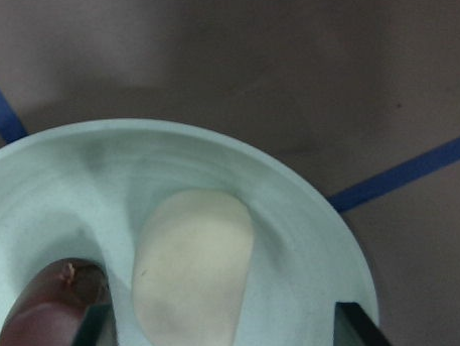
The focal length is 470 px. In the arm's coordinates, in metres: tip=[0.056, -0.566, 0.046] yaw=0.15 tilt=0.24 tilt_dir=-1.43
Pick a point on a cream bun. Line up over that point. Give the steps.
Cream bun: at (192, 286)
Where the gripper would land: (219, 309)
Gap right in the image ≈ -0.010 m
Gap up in the image ≈ 0.010 m
Image right, in the arm's axes = (cos(yaw), sin(yaw)) = (cos(0.15), sin(0.15)) = (0.989, 0.149)
Image up, in the arm's axes = (-sin(yaw), cos(yaw)) = (-0.149, 0.989)
Move = gap right × image right + gap up × image up = -0.010 × (0.989, 0.149) + 0.010 × (-0.149, 0.989) = (-0.011, 0.008) m
New position = tip + move = (0.056, -0.566) + (-0.011, 0.008) = (0.045, -0.558) m
Distance to move = √((-0.011)² + 0.008²) = 0.014 m
Lined up before the move (within 0.02 m)? 0.014 < 0.02, so yes
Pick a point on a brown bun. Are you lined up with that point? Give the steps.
Brown bun: at (46, 331)
Where the gripper would land: (219, 309)
Gap right in the image ≈ -0.063 m
Gap up in the image ≈ -0.010 m
Image right, in the arm's axes = (cos(yaw), sin(yaw)) = (cos(0.15), sin(0.15)) = (0.989, 0.149)
Image up, in the arm's axes = (-sin(yaw), cos(yaw)) = (-0.149, 0.989)
Move = gap right × image right + gap up × image up = -0.063 × (0.989, 0.149) + (-0.010) × (-0.149, 0.989) = (-0.061, -0.019) m
New position = tip + move = (0.056, -0.566) + (-0.061, -0.019) = (-0.005, -0.585) m
Distance to move = √((-0.061)² + (-0.019)²) = 0.064 m
Lined up (within 0.02 m)? 0.064 ≥ 0.02, so no
